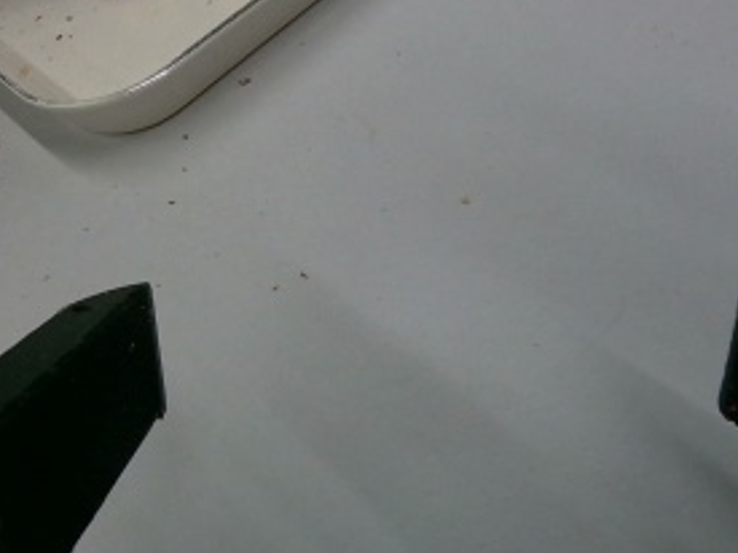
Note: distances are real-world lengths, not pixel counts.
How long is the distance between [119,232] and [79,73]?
66 millimetres

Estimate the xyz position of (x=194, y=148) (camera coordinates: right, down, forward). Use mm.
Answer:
(-49, -36, 165)

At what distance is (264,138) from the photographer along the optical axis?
163mm

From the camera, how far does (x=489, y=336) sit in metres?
0.125

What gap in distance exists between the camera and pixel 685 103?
147mm

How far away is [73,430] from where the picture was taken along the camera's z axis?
7.2 centimetres

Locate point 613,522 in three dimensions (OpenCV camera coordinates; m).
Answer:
(0.044, 0.044, 0.104)

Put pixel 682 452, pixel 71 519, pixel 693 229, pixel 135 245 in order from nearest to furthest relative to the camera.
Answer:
pixel 71 519
pixel 682 452
pixel 693 229
pixel 135 245

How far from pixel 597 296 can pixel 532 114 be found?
0.055m

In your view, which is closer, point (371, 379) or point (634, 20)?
point (371, 379)

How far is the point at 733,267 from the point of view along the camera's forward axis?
0.406 feet

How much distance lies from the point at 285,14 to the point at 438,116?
0.061 metres

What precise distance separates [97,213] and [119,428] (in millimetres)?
94

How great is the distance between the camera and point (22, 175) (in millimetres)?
169

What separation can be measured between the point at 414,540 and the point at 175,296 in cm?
7.8

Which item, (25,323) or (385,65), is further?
(385,65)

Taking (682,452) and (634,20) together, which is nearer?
(682,452)

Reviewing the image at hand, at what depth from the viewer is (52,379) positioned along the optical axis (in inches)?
2.68

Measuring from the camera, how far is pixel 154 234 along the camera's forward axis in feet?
0.498

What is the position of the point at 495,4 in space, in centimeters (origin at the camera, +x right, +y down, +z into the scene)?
(3.9, -8.4, 17.6)

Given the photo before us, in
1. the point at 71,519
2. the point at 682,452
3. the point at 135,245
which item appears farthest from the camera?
the point at 135,245

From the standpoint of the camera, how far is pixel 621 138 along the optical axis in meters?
0.145

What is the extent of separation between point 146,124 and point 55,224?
3.7 centimetres
